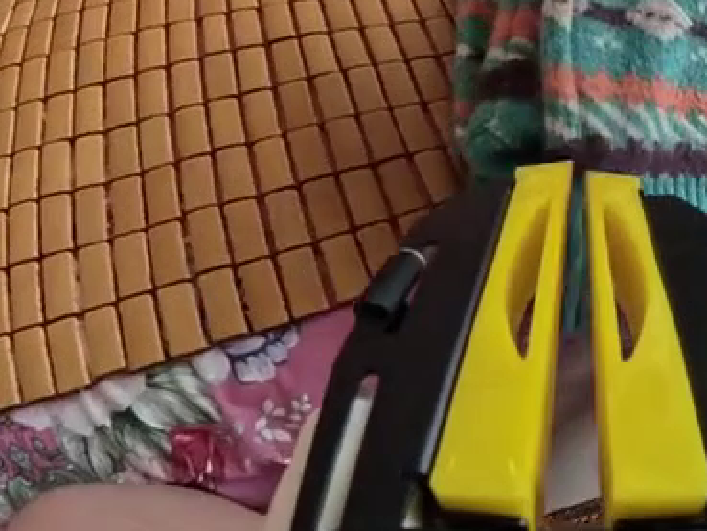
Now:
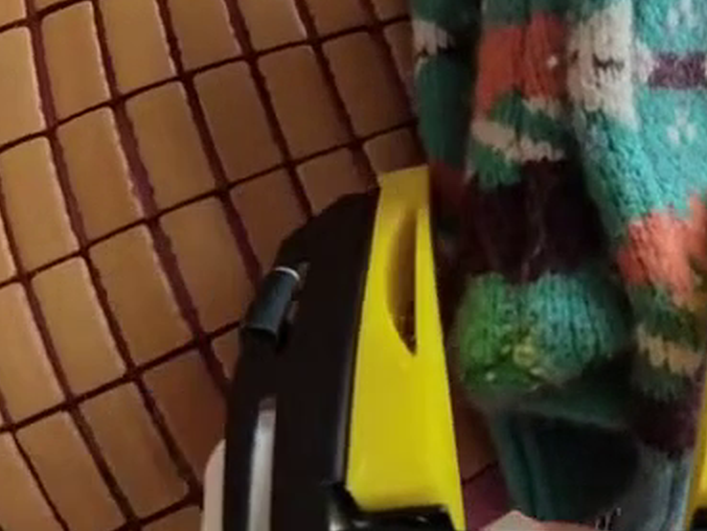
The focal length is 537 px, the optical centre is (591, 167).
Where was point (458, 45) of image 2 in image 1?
[476, 55]
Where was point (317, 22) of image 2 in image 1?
[408, 53]
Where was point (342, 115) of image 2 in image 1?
[419, 91]
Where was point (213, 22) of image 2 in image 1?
[358, 51]
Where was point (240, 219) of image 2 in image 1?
[365, 128]
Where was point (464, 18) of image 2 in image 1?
[479, 44]
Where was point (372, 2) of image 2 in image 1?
[437, 46]
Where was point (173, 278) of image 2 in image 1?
[328, 148]
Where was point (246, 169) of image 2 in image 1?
[370, 109]
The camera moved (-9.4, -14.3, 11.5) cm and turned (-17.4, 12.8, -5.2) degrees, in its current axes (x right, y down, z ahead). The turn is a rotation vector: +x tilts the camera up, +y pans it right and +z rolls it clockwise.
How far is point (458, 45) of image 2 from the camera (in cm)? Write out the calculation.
Same point in image 1: (476, 55)
Lens distortion: small
Corrected for the turn = (476, 55) rotated by (17.4, -12.8, 5.2) degrees = (338, -171)
Disparity in y = -171 − 45 = -216 px
Pixels from centre = -171 − 167 = -338 px
Depth = (focal length × move down − pixels from centre × move ahead) / disparity = (537 × (-14.3) − (-338) × 11.5) / (-216) = (-7679.1 − (-3887)) / (-216) = -3792.1 / (-216) = 17.6 cm
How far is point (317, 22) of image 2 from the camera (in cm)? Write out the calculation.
Same point in image 1: (408, 53)
Lens distortion: too large to triangulate
Depth ≈ 16.7 cm
